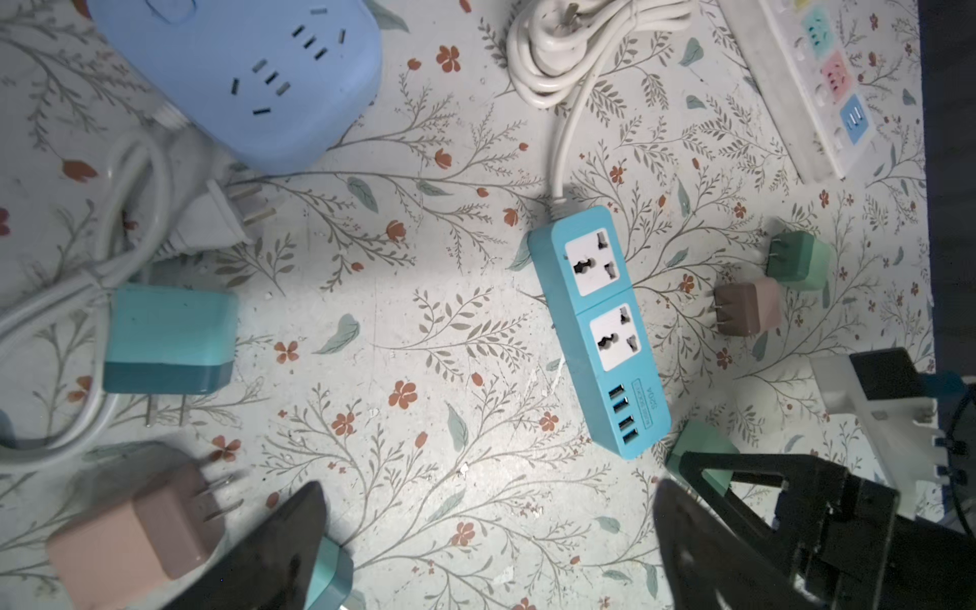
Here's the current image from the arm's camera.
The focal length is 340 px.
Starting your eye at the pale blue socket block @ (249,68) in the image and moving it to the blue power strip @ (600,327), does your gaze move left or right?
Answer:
Right.
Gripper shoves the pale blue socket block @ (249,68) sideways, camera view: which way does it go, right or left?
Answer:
Left.
